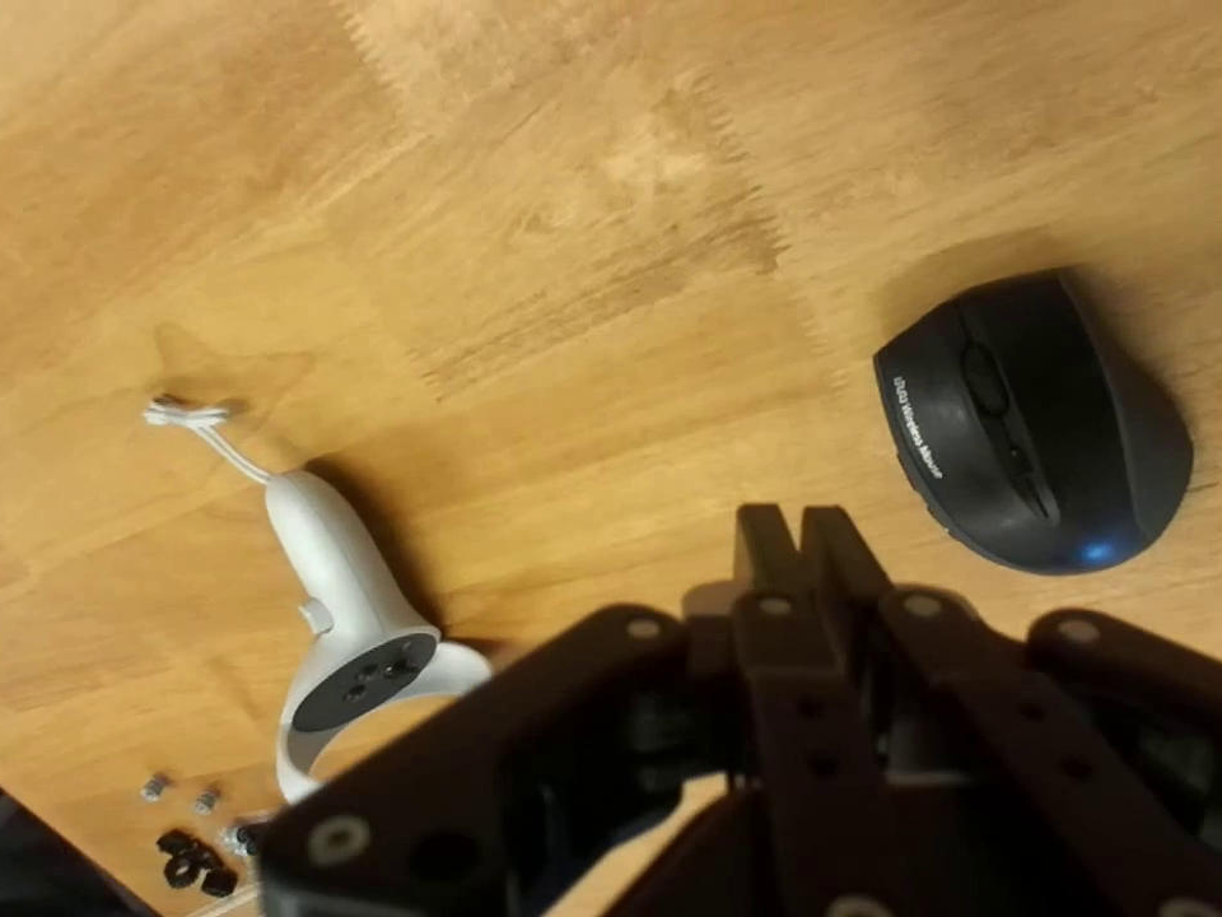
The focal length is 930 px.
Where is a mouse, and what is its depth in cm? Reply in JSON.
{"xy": [1041, 428], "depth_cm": 24.4}
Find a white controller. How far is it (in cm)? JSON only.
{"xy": [345, 572], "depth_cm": 35.6}
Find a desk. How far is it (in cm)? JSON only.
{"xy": [563, 229], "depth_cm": 28.2}
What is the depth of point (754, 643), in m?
0.118
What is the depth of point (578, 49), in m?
0.249
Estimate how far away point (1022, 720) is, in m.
0.096
